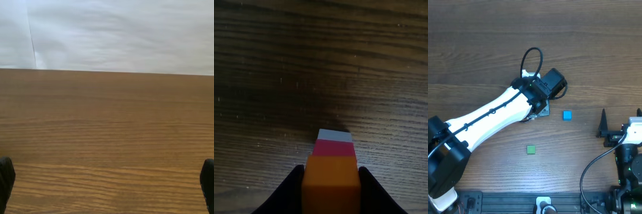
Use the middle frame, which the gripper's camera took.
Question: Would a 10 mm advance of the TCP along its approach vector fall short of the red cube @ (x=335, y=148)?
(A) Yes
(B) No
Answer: A

